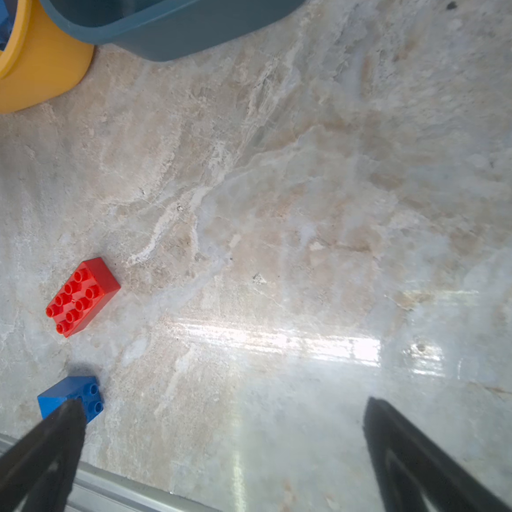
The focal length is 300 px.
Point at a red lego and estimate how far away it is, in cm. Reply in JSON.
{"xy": [92, 286], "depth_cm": 23.5}
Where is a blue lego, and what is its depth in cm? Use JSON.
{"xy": [80, 387], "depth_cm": 26.1}
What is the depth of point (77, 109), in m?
0.241
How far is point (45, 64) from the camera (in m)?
0.194
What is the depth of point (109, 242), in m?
0.247
